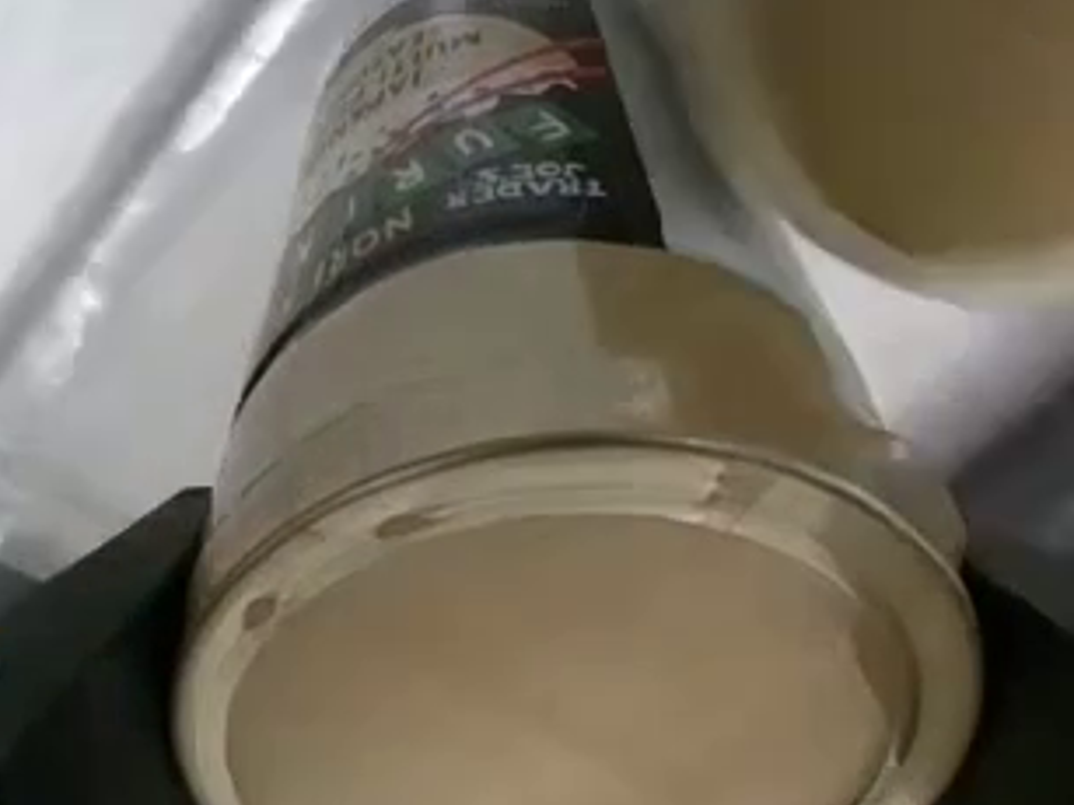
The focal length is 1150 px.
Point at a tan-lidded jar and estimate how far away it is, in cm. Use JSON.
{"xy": [578, 694], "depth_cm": 8.4}
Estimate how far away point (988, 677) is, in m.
0.083
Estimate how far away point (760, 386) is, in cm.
7.9
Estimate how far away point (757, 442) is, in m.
0.074
